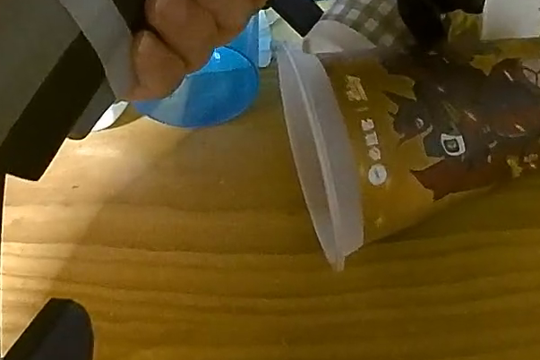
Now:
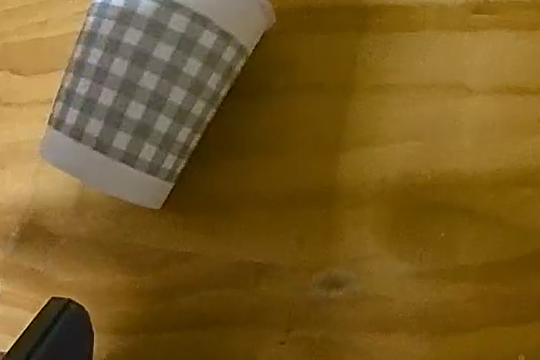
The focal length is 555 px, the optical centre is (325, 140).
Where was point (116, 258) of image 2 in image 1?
out of view
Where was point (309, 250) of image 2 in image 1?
out of view
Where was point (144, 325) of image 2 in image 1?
out of view
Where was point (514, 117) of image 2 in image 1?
out of view
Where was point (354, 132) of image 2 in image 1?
out of view
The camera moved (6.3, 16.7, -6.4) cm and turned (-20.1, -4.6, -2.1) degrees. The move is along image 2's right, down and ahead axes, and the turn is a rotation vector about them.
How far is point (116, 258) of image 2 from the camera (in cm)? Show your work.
Same point in image 1: out of view, so can't triangulate
Estimated depth ~ 21.1 cm
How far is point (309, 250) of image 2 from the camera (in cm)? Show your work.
Same point in image 1: out of view, so can't triangulate
Estimated depth ~ 19.2 cm
